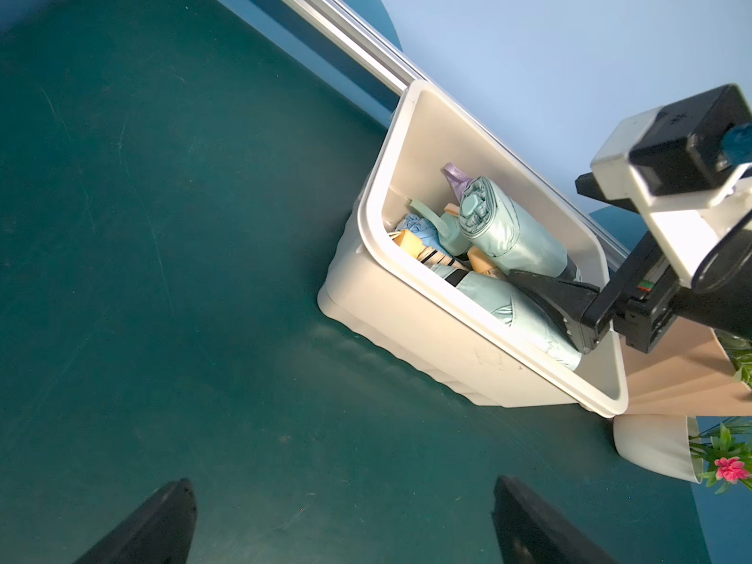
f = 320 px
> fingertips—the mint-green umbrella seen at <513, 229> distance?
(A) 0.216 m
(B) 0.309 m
A
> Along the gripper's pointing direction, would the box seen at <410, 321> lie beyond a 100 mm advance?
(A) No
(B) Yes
B
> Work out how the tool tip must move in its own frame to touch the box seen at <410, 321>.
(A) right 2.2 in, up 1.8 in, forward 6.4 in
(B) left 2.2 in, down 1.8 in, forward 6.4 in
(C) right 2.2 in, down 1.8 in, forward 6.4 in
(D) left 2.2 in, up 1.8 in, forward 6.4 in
C
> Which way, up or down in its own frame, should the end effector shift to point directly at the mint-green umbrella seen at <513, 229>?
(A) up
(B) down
A
